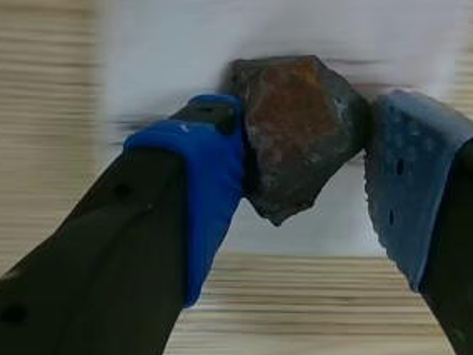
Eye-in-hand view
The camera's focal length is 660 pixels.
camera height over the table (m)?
0.115 meters
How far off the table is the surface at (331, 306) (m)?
0.000 meters
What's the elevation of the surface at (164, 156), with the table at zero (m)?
0.026 meters
